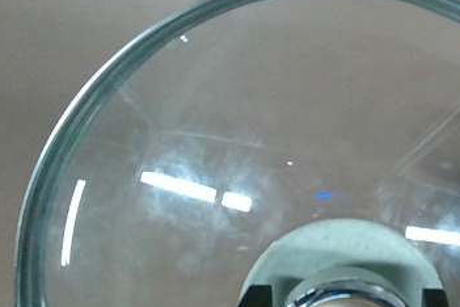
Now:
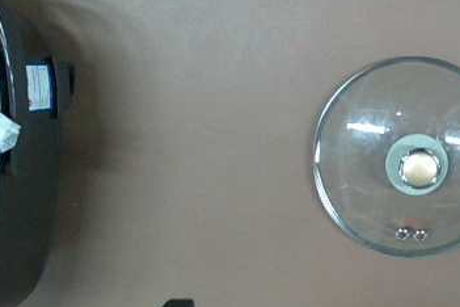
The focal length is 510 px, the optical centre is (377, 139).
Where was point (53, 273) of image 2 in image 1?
out of view
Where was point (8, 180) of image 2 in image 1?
out of view
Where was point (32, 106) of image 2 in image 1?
out of view
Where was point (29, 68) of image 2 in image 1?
out of view
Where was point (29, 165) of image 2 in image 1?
out of view
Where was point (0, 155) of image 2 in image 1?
out of view
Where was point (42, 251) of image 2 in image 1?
out of view
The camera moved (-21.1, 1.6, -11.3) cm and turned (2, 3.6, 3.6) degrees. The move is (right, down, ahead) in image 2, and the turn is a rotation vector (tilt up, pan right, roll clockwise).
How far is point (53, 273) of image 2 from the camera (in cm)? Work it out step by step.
In image 1: out of view, so can't triangulate
Depth ≈ 61.1 cm
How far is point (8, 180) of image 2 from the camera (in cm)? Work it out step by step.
In image 1: out of view, so can't triangulate
Depth ≈ 46.4 cm
